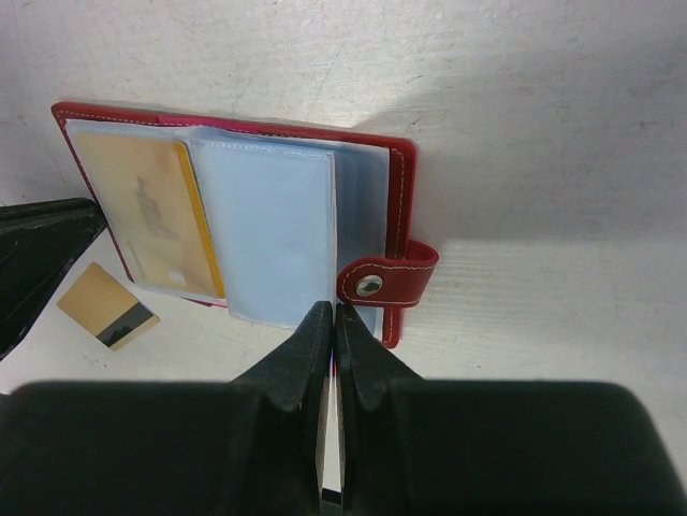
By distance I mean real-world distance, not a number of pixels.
range point 108,316 to point 448,51: 27.3 cm
point 386,217 depth from viewpoint: 15.6 cm
point 341,287 depth estimate: 15.0 cm
Distance (point 590,210, point 341,287): 8.5 cm
point 108,316 camera range: 28.8 cm
point 590,210 range from camera: 13.5 cm
point 287,297 or point 596,230 nearer camera: point 596,230
range to point 448,51: 12.0 cm
